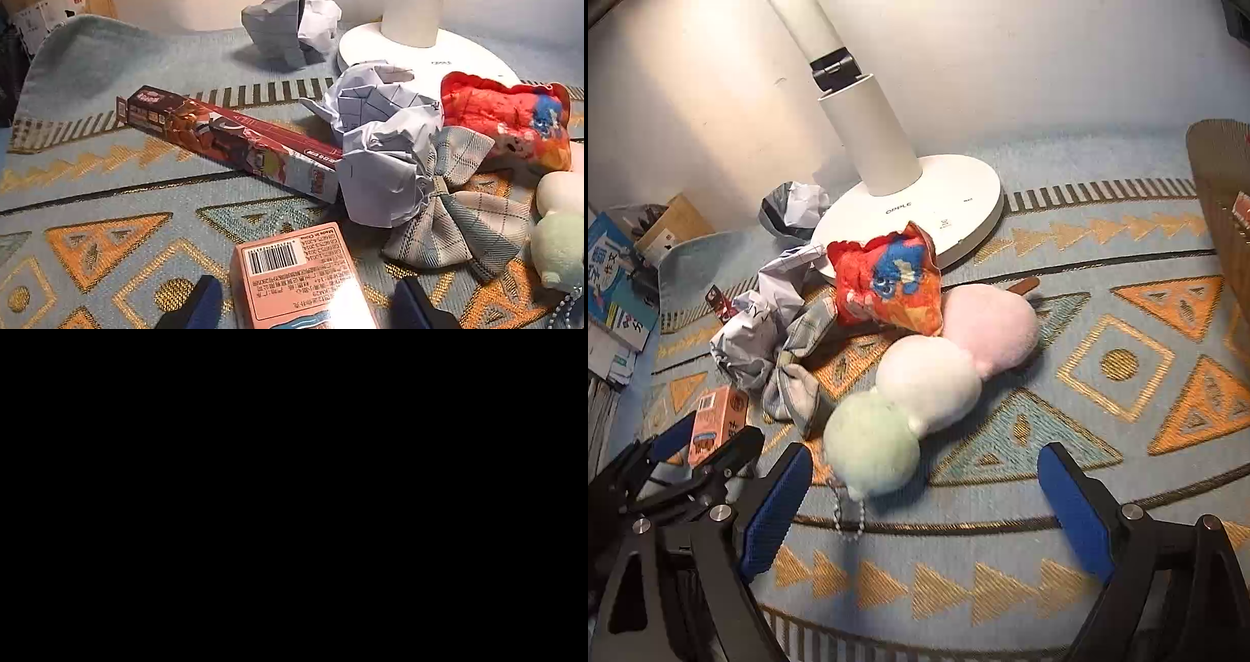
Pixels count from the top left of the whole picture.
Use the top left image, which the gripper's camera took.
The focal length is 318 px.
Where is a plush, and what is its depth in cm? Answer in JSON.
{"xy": [568, 225], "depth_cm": 11.0}
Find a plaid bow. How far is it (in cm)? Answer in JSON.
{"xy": [454, 225], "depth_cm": 12.8}
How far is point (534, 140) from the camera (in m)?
0.141
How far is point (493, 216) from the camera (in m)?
0.123
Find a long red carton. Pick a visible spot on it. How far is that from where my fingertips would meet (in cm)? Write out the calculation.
Where the fingertips would meet: pixel (305, 281), depth ~ 13.1 cm
Long red carton: pixel (232, 138), depth ~ 15.7 cm
Forward = object depth - fingertip depth = 15.7 - 13.1 = 2.6 cm
Right of the fingertips ~ -3.7 cm
Down from the fingertips ~ -6.6 cm
Distance = sqrt(forward**2 + right**2 + down**2) = sqrt(2.6**2 + (-3.7)**2 + (-6.6)**2) = 8.0 cm
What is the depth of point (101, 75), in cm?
21.4
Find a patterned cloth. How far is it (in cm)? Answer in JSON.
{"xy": [78, 246], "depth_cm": 13.5}
